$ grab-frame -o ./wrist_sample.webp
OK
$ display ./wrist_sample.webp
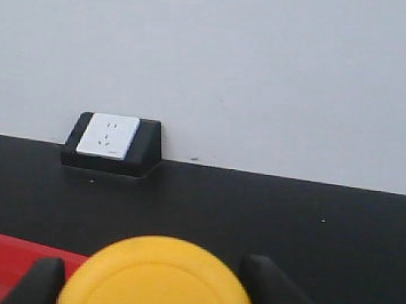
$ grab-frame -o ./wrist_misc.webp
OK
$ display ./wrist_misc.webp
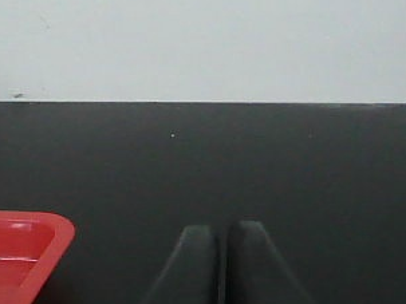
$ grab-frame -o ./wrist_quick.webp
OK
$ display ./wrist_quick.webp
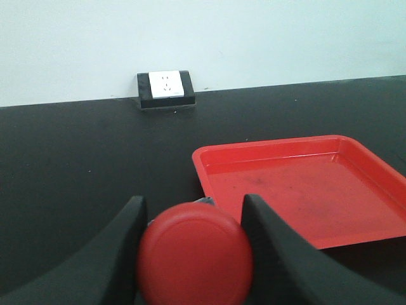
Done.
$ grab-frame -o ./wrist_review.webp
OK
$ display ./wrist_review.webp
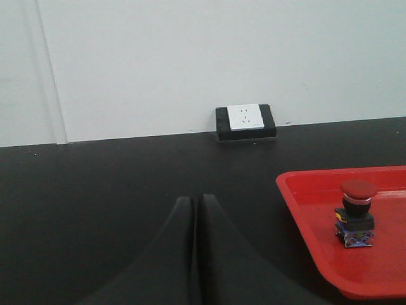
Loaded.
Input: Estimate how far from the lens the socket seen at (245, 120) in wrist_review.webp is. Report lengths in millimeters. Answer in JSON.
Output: {"answer_mm": 823}
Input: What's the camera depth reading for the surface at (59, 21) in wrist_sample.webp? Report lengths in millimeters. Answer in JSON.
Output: {"answer_mm": 946}
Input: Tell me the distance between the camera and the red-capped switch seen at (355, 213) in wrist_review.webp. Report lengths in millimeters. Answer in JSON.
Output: {"answer_mm": 375}
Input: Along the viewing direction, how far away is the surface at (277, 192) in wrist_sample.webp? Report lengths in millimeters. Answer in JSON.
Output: {"answer_mm": 853}
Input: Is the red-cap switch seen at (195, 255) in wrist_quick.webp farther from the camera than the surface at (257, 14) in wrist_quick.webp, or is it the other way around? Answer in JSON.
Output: {"answer": "surface at (257, 14) in wrist_quick.webp"}
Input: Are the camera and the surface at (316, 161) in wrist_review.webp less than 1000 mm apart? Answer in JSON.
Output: {"answer": true}
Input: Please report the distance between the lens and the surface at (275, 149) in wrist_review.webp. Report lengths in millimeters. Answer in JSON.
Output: {"answer_mm": 728}
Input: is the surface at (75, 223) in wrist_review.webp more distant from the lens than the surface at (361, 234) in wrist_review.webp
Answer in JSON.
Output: {"answer": true}
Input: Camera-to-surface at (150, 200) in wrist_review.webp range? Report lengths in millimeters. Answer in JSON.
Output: {"answer_mm": 544}
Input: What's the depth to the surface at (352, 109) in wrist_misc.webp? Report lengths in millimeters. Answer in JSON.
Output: {"answer_mm": 834}
